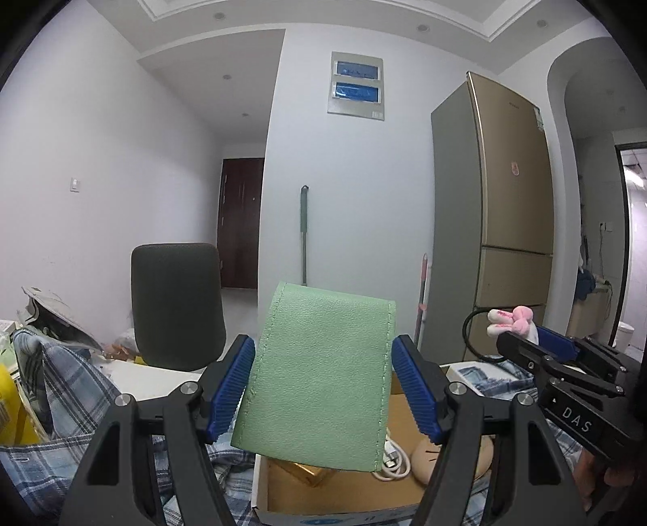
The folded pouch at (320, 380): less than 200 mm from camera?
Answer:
Yes
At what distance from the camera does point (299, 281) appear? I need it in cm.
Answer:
I'd say 130.7 cm.
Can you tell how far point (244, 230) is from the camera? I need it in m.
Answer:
About 3.736 m from the camera.
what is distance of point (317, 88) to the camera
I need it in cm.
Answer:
It's 115.4 cm away.
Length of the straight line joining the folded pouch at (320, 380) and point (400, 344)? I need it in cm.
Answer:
Roughly 4.0 cm.
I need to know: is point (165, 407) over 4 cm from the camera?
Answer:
Yes
